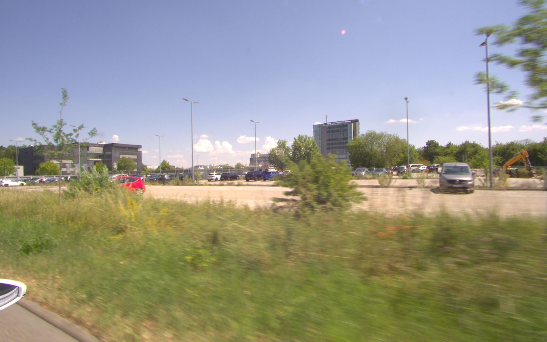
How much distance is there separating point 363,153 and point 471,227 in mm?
52406

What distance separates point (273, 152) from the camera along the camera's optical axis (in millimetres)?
67699

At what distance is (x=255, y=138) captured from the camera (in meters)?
50.6

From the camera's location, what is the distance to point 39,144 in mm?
11285

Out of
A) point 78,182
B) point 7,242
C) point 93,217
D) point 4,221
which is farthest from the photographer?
point 78,182

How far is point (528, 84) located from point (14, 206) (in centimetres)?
1474

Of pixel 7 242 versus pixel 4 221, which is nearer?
pixel 7 242

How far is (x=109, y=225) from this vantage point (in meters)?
6.57

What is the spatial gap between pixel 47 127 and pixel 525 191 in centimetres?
2595

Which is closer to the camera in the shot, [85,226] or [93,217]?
[85,226]

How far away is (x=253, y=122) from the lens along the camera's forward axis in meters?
50.1

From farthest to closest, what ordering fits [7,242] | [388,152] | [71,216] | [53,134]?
[388,152], [53,134], [71,216], [7,242]

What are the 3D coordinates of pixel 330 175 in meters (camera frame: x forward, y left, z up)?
(7.65, -1.54, 0.02)

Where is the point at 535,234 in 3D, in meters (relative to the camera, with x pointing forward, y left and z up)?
(4.86, -4.54, -0.97)

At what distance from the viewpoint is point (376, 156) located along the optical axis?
176ft

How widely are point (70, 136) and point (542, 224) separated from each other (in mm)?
15595

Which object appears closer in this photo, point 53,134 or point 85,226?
point 85,226

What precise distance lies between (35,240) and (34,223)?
12.4 feet

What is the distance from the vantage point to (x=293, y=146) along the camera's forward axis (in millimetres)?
60935

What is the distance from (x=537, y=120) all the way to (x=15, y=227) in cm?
1091

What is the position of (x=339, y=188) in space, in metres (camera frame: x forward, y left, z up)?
(7.63, -1.78, -0.33)

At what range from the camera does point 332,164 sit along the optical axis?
7952mm

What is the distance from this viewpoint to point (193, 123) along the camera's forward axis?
35227 millimetres
